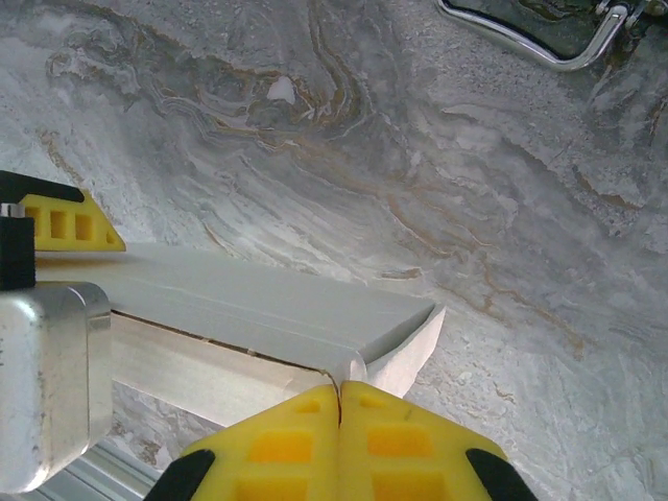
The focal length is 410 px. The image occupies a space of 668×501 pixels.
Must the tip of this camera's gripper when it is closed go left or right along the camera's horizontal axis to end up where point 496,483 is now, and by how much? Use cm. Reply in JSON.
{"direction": "right", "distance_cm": 2.1}

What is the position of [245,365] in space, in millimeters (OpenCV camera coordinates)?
(-24, 31, 109)

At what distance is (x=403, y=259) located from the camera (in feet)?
0.825

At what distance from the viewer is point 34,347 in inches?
3.26

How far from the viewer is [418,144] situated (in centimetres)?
25.1

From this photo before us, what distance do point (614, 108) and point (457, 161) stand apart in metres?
0.086

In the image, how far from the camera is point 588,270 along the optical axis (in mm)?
221

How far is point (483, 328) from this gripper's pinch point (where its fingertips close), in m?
0.167

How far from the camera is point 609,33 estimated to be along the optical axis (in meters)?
0.200

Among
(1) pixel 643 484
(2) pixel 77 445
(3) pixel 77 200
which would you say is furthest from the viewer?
(1) pixel 643 484

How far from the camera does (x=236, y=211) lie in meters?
0.287

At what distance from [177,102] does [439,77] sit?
0.191 metres

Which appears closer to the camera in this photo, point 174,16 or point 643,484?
point 643,484

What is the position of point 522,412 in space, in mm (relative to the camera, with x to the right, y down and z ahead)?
(106, 92, 229)

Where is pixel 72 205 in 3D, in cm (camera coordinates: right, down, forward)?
(-10.9, -1.9, 16.8)

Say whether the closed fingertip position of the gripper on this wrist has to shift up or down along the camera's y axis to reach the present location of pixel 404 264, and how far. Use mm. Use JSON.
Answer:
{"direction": "up", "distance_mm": 27}

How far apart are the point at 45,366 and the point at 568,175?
24.6 centimetres

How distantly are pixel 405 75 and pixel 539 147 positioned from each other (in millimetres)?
91

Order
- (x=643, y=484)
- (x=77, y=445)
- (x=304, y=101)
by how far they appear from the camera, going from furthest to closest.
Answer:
(x=304, y=101), (x=643, y=484), (x=77, y=445)

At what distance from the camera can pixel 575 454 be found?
22.0 centimetres

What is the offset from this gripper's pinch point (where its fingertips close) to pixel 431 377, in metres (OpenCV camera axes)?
(0.057, 0.041, 0.151)

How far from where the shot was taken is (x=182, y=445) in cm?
29.5

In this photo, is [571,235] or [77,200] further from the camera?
[571,235]

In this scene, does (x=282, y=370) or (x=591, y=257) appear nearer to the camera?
(x=282, y=370)

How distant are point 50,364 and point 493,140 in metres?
0.233

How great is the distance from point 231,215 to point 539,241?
19.9 cm

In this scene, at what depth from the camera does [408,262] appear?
25.0 centimetres
